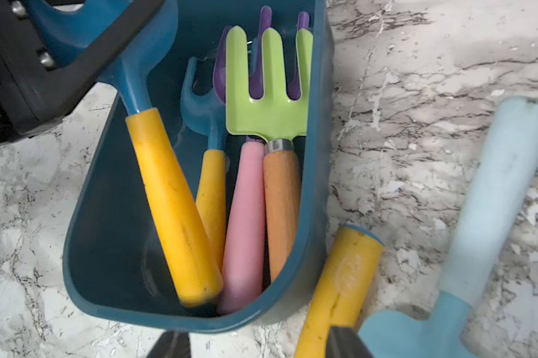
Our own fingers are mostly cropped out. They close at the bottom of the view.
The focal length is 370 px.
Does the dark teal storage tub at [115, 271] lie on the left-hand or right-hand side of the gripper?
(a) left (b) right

a

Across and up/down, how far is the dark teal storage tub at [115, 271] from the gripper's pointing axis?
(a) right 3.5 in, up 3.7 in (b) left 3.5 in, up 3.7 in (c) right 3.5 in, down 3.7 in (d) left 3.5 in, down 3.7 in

d

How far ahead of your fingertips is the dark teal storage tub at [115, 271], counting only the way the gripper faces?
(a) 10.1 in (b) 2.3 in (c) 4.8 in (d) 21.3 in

c

